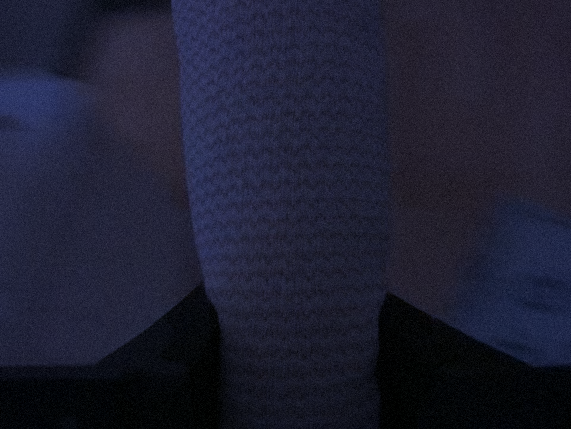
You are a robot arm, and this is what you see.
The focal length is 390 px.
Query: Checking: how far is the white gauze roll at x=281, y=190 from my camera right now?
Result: About 7.2 centimeters
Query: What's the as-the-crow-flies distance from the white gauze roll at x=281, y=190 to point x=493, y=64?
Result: About 40.3 centimeters
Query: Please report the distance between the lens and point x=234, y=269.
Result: About 7.3 centimeters
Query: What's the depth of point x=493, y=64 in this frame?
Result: About 39.2 centimeters
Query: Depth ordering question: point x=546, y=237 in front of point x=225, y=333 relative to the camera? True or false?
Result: False
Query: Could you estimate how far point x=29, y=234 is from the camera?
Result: About 17.8 centimeters
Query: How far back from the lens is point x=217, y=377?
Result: About 7.6 centimeters
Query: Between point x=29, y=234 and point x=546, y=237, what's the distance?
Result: About 32.3 centimeters
